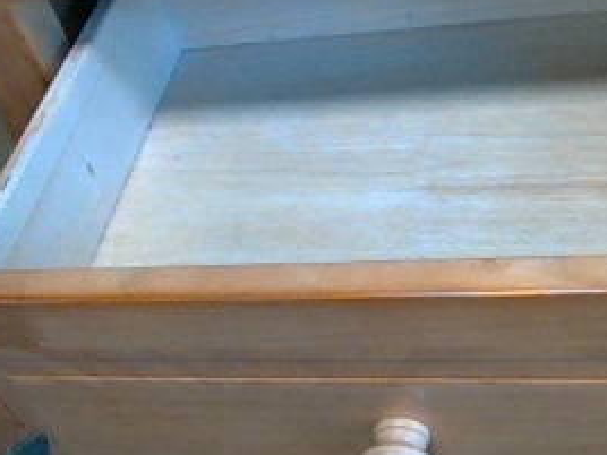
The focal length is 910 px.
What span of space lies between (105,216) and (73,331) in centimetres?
17.1

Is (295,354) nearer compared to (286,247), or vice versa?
(295,354)

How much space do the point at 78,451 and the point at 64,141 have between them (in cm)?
14.3

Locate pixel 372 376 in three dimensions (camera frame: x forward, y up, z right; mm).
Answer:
(277, -46, 21)

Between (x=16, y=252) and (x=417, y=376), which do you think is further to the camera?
(x=16, y=252)

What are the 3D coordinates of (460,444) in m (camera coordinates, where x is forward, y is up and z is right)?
(0.297, -0.073, 0.053)

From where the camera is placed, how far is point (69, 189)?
0.416 metres

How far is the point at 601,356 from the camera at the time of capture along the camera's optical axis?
251 millimetres

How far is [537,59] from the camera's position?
18.42 inches

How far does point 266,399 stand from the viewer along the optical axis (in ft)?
0.974

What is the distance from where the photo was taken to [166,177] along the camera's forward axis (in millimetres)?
472

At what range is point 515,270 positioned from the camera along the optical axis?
24.2 centimetres

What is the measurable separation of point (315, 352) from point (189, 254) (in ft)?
0.561

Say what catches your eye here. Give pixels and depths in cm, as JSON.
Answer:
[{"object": "drawer", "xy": [356, 281], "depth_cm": 25.2}, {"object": "round knob", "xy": [397, 453], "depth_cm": 28.5}]

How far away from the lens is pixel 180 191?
46.4 cm

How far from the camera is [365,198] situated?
16.95 inches

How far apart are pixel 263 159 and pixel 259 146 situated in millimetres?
11

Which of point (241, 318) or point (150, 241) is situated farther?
point (150, 241)
